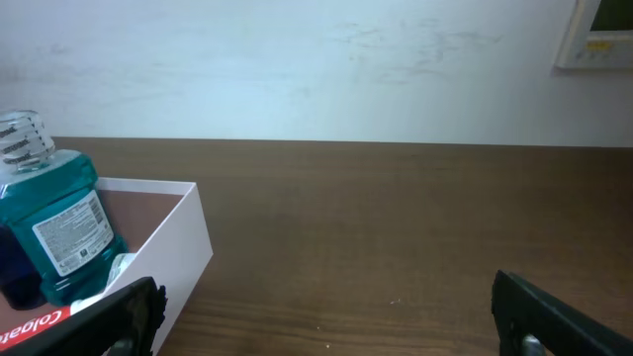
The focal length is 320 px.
Determine the left-right offset of the translucent teal bottle from the fingertips. I need it in cm.
21.4 to the left

What's the approach distance from the fingertips to the translucent teal bottle in cm?
15.1

